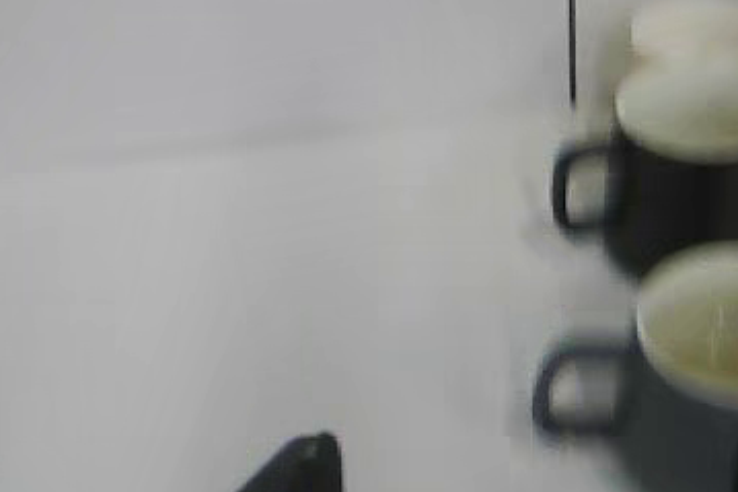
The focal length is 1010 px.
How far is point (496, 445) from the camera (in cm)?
42.7
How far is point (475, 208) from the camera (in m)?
0.558
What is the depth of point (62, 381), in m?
0.468
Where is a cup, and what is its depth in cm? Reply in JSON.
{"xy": [695, 153], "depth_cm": 44.8}
